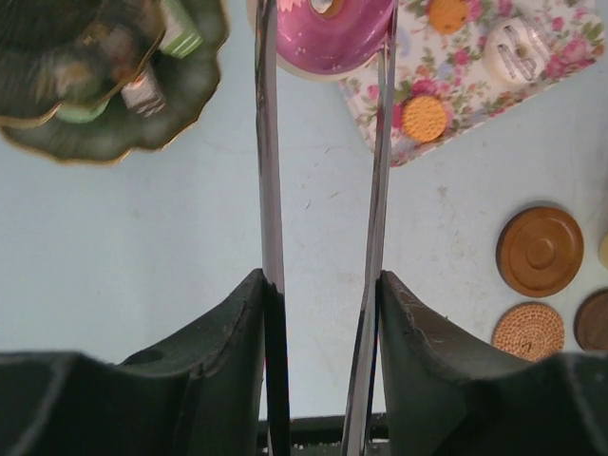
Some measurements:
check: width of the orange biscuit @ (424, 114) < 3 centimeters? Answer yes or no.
No
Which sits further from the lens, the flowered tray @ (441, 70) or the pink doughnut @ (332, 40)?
flowered tray
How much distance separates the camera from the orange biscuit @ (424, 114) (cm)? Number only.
43.2
